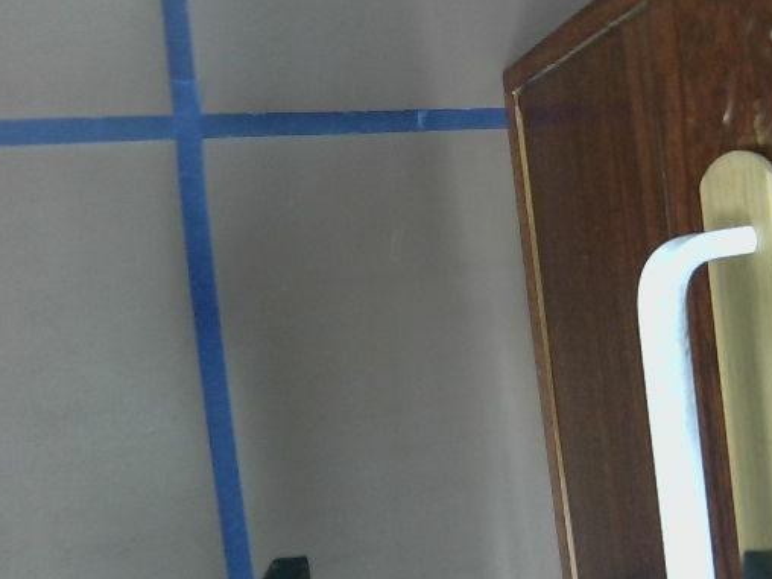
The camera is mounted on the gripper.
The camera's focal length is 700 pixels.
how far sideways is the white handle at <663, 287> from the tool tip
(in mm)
40 right

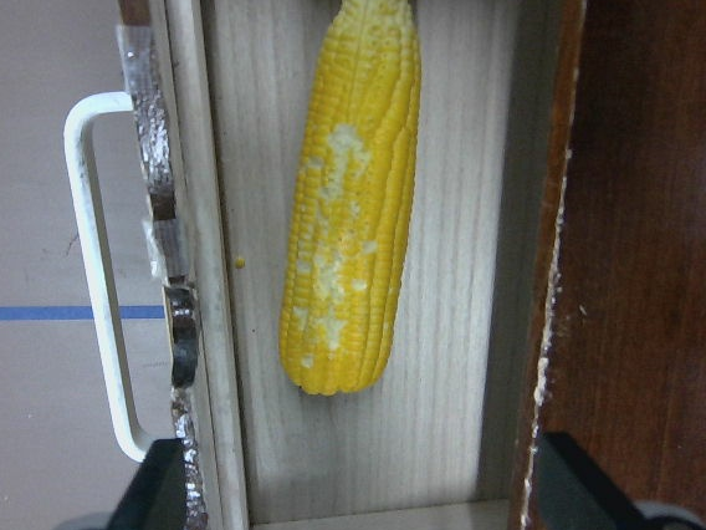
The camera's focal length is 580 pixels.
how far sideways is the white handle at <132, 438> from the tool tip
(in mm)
94 left

